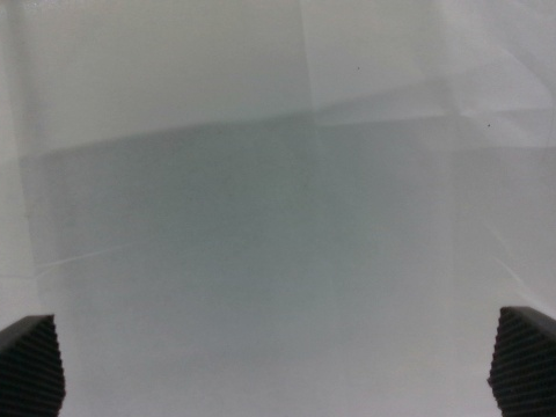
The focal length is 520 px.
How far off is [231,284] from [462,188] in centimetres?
26.5

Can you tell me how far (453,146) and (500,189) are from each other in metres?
0.073

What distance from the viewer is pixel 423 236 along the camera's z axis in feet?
1.862

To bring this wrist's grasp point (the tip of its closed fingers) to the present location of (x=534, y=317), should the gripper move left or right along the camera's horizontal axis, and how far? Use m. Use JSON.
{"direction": "right", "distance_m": 0.051}

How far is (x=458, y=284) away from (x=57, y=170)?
44.0 cm

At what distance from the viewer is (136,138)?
1.705 feet

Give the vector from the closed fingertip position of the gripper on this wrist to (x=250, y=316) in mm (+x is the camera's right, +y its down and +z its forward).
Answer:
(-32, 86, 453)

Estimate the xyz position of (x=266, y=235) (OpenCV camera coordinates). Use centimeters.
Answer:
(-1.2, 2.9, 55.6)

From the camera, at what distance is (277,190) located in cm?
54.5

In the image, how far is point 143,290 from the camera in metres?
0.560

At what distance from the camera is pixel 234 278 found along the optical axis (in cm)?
56.4

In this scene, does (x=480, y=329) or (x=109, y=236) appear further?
(x=480, y=329)

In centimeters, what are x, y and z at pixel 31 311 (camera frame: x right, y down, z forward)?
(-26.0, 10.8, 54.3)

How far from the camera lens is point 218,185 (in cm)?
54.1

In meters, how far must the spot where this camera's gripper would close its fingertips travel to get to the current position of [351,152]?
0.435

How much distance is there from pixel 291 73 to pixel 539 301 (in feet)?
1.225

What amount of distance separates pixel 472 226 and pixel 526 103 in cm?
13.6

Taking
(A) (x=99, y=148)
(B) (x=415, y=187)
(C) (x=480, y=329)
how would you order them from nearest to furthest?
(A) (x=99, y=148), (B) (x=415, y=187), (C) (x=480, y=329)

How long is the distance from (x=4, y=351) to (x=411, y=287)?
0.525m

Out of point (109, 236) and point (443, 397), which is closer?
point (109, 236)

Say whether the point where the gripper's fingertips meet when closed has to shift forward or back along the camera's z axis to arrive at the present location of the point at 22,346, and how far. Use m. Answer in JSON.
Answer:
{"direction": "back", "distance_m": 0.019}

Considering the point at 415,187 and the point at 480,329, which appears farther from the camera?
the point at 480,329

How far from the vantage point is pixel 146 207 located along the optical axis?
54.1 centimetres

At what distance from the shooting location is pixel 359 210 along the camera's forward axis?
0.554 m

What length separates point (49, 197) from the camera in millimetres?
521

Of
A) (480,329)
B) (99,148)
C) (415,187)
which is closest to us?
(99,148)

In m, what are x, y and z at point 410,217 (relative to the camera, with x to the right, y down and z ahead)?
(0.140, 0.009, 0.561)
